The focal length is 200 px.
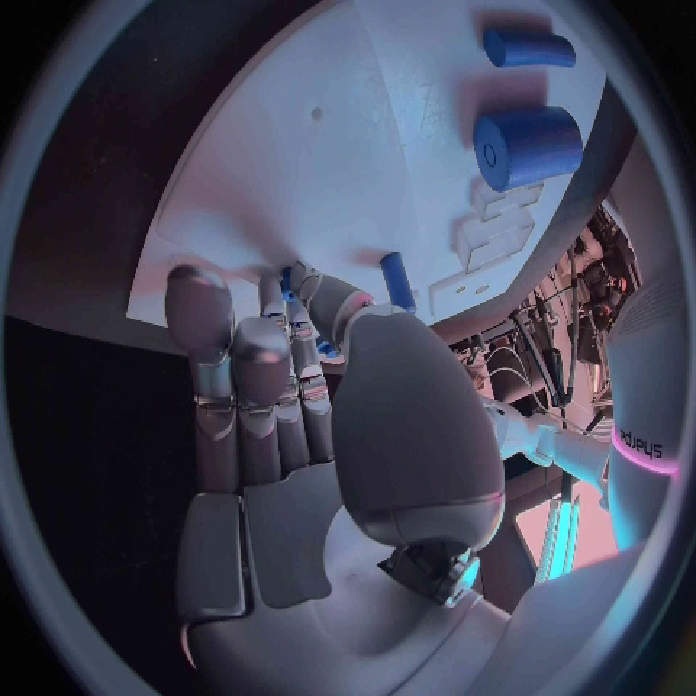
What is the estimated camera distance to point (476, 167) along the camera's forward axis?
0.278ft

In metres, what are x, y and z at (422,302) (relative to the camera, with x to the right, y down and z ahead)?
(0.108, -0.049, 0.249)

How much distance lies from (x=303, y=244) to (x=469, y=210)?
127 millimetres

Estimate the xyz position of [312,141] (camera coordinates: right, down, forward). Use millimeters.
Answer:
(-13, -71, 65)

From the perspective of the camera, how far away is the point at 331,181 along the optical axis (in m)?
0.085

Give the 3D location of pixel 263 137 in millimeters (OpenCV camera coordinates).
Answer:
(-32, -68, 57)

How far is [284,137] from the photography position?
0.060 m

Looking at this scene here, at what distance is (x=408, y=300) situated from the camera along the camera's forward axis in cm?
12.5

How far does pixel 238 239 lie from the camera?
9.5cm

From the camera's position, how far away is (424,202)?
0.356 feet

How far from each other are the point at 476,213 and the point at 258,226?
0.155 metres

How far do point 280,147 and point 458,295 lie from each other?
0.262m

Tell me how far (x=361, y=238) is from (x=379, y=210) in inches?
0.84

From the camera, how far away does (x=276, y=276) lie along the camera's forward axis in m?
0.128

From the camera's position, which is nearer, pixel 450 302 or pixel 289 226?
pixel 289 226

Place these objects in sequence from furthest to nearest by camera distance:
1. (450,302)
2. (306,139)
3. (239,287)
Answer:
1. (450,302)
2. (239,287)
3. (306,139)

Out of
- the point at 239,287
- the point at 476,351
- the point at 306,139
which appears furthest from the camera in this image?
the point at 476,351

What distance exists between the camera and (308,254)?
125 mm

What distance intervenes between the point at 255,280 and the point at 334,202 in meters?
0.070

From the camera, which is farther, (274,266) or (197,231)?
(274,266)

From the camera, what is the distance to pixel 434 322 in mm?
344

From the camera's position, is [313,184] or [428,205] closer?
[313,184]

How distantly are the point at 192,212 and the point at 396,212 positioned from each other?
0.383 ft
